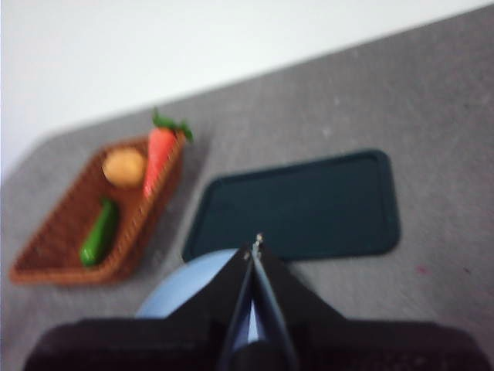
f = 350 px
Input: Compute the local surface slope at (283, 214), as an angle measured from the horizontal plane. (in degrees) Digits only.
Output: 0
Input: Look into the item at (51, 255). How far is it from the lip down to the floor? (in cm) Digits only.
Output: 5.6
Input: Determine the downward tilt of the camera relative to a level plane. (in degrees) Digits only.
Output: 40
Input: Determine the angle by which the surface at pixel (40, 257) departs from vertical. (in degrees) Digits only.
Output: 10
